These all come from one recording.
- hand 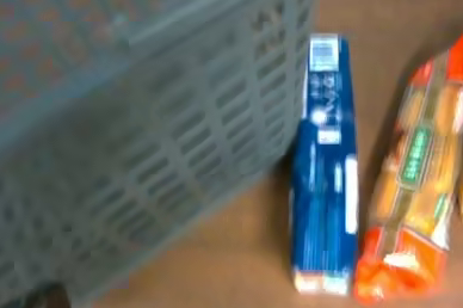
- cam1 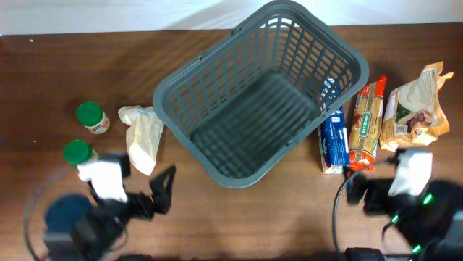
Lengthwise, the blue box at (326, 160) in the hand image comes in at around 28 cm.
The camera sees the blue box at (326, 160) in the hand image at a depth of 37 cm.
